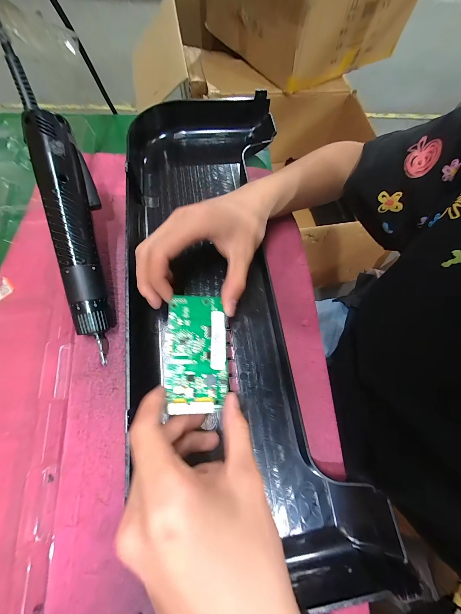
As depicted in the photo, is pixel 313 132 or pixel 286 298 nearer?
pixel 286 298

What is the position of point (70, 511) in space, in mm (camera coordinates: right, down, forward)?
(-127, 162, 189)

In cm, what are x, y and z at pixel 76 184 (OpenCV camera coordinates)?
(-13.8, -10.9, 21.3)

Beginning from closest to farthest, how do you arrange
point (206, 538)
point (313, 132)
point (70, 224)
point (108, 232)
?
1. point (206, 538)
2. point (70, 224)
3. point (108, 232)
4. point (313, 132)

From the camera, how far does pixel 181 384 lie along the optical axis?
185mm

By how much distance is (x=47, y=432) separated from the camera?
205 mm

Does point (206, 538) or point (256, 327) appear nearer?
point (206, 538)

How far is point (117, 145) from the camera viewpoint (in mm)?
357

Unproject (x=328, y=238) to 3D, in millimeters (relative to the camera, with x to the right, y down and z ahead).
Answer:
(267, -186, 648)

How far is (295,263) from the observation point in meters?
0.281

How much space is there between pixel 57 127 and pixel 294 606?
0.357m

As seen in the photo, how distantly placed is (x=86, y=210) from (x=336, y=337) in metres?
0.405

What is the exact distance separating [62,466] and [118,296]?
15.7cm

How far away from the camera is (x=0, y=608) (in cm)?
16.6

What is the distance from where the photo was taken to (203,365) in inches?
7.58

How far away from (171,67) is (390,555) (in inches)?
53.90

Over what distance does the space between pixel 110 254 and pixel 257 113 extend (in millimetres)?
273

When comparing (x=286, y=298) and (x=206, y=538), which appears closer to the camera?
(x=206, y=538)

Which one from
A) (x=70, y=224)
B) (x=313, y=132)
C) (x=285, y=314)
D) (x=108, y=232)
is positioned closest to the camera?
(x=70, y=224)

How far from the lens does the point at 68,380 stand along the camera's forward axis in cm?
22.2

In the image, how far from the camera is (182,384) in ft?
0.606

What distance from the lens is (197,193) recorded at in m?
0.304

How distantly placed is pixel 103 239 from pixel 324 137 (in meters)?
1.078
